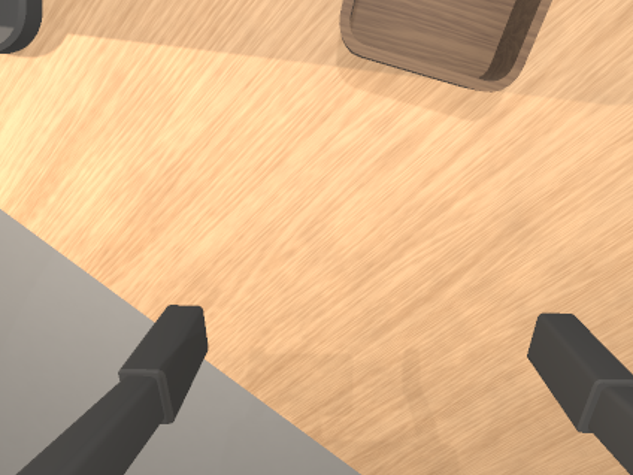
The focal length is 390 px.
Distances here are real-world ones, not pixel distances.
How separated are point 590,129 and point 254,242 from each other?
1.016 feet

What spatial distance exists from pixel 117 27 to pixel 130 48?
16mm

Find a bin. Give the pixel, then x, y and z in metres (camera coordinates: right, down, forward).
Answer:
[448, 18], at (0.099, -0.162, 0.291)

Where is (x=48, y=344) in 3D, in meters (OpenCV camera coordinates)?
(-1.037, 0.417, 1.541)

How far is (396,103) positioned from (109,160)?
0.256 metres

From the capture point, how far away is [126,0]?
307 millimetres

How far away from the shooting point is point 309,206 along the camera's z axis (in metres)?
0.361

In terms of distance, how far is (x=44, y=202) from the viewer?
0.380m

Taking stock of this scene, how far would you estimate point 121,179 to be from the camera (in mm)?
365

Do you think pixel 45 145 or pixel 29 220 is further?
pixel 29 220

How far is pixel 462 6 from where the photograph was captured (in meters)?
0.287

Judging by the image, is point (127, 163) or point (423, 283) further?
point (423, 283)

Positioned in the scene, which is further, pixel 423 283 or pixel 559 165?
pixel 423 283

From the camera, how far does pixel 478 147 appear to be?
328mm

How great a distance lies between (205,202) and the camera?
0.367m

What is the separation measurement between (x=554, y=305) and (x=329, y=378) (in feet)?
0.836

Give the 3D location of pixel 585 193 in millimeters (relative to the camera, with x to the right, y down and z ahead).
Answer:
(241, -39, 336)

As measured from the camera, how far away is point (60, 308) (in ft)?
4.810
